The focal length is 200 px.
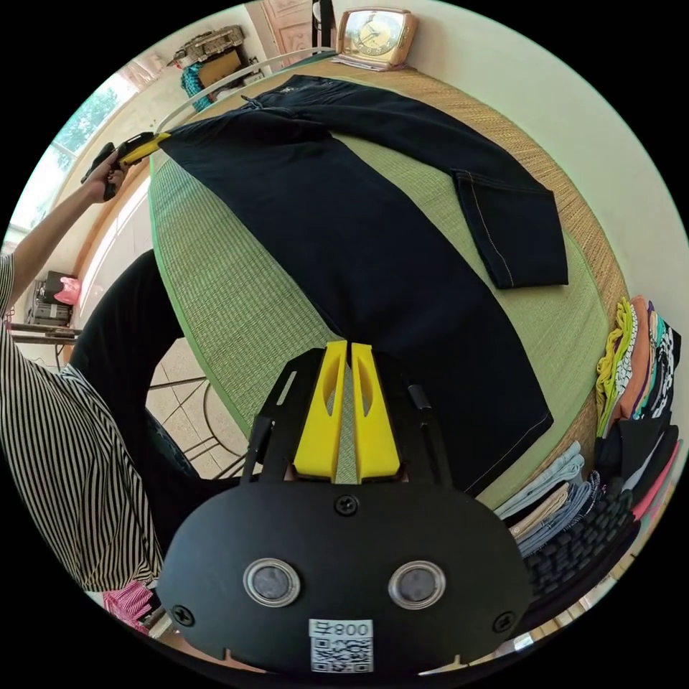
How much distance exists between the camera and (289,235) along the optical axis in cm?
18.9

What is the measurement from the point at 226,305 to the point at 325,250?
0.465ft

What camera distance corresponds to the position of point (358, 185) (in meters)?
0.19

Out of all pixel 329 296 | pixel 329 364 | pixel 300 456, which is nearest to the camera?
pixel 300 456

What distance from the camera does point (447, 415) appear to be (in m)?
0.19

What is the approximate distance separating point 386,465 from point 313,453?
0.03 meters

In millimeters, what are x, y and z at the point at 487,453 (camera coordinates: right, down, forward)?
(173, 129, 191)

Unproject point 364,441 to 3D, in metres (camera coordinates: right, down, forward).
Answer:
(0.006, 0.033, 0.067)

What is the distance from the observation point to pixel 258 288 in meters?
0.22

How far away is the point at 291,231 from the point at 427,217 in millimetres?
160

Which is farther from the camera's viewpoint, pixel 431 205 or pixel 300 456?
pixel 431 205

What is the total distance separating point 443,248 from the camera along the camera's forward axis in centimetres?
19.7

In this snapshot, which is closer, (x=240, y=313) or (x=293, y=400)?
(x=293, y=400)

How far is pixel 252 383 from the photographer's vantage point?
214mm

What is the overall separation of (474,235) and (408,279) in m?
0.13

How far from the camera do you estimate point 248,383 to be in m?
0.21

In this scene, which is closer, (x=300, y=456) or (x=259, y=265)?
(x=300, y=456)

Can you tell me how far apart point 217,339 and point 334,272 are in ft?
0.54

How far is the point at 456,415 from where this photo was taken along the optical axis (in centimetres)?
19.0

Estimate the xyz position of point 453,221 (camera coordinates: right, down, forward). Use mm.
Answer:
(135, -164, 204)

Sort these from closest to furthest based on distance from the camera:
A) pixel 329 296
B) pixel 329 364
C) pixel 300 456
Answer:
pixel 300 456 → pixel 329 364 → pixel 329 296

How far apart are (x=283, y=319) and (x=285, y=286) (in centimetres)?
3.8

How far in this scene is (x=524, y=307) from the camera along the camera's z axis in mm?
198
